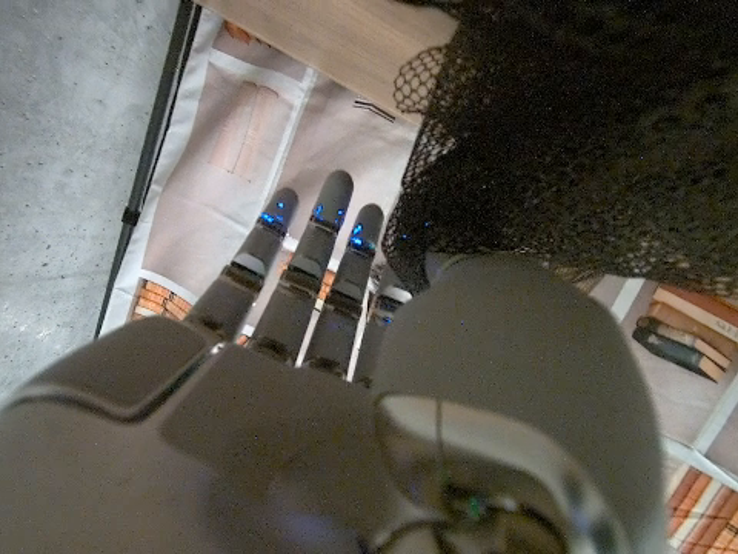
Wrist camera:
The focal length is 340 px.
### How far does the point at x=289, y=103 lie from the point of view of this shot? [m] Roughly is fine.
0.51 m

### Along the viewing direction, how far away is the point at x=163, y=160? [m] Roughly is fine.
0.55 m

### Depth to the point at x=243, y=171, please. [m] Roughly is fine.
0.53 m

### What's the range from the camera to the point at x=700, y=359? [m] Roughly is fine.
0.48 m

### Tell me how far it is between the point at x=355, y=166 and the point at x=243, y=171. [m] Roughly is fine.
0.18 m

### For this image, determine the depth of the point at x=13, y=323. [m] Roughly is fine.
0.57 m

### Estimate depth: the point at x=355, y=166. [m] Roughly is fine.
0.51 m

